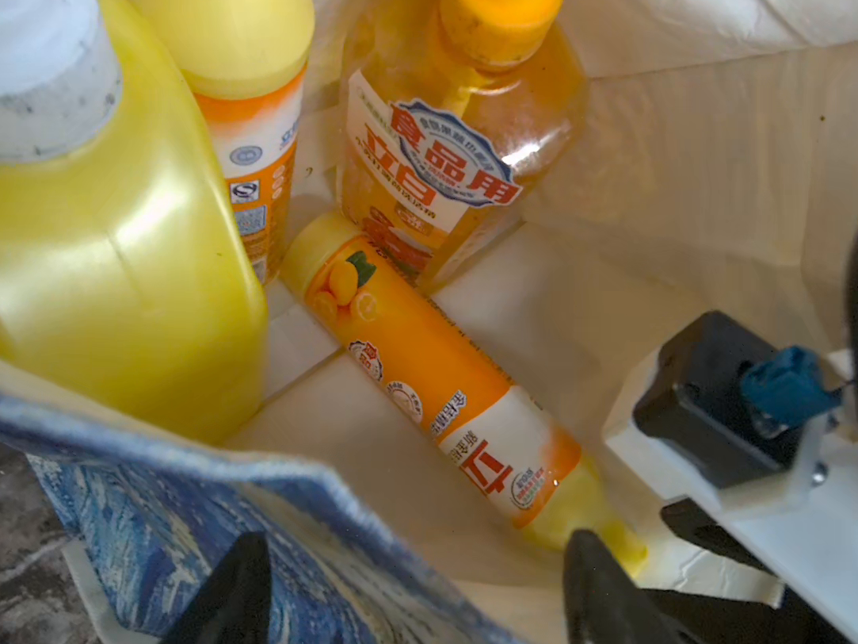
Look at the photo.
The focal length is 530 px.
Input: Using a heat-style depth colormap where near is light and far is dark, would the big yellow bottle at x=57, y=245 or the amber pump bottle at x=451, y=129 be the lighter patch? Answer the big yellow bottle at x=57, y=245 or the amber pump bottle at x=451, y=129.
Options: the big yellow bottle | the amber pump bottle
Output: the big yellow bottle
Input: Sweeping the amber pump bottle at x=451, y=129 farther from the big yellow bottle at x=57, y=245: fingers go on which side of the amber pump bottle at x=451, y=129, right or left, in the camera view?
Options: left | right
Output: left
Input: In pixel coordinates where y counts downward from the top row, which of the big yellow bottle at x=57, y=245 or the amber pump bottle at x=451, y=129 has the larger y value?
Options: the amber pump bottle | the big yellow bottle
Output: the big yellow bottle
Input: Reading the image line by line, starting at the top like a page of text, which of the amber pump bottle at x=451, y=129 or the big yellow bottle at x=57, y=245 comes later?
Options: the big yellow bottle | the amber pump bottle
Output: the big yellow bottle
